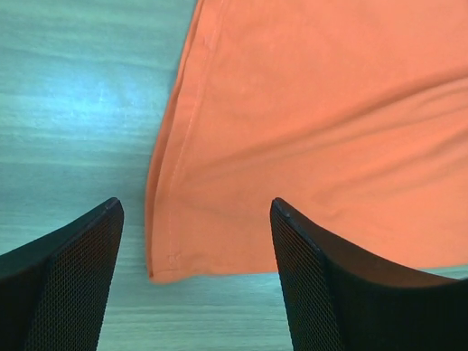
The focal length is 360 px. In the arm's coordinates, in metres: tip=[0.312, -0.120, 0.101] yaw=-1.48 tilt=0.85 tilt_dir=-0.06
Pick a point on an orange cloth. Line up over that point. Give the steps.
Orange cloth: pixel (334, 92)
Going straight down, the gripper lands at: (178, 186)
Error right in the picture ≈ 0.110 m
Error up in the picture ≈ 0.064 m
Picture right, in the arm's axes = (cos(yaw), sin(yaw)) = (cos(-1.48), sin(-1.48)) = (0.091, -0.996)
Picture up, in the arm's axes = (-sin(yaw), cos(yaw)) = (0.996, 0.091)
Move = error right · picture right + error up · picture up = 0.110 · (0.091, -0.996) + 0.064 · (0.996, 0.091) = (0.074, -0.104) m
Goal = tip + move = (0.312, -0.120) + (0.074, -0.104) = (0.386, -0.224) m
Distance to move = √(0.074² + (-0.104)²) = 0.128 m
Lined up already (within 0.02 m)? 0.128 ≥ 0.02, so no
